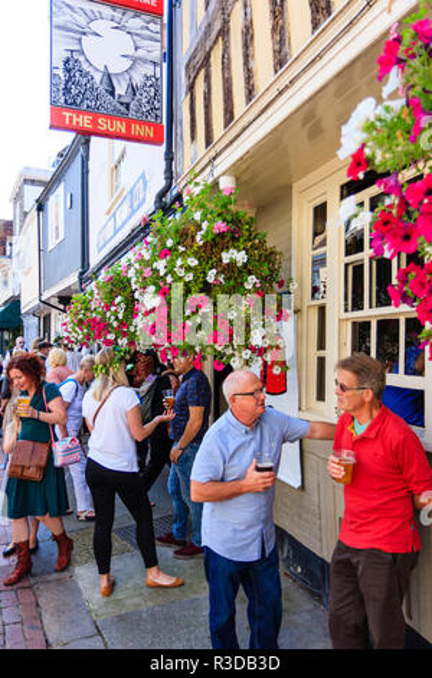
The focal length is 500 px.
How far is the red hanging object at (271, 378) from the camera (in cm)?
440.6
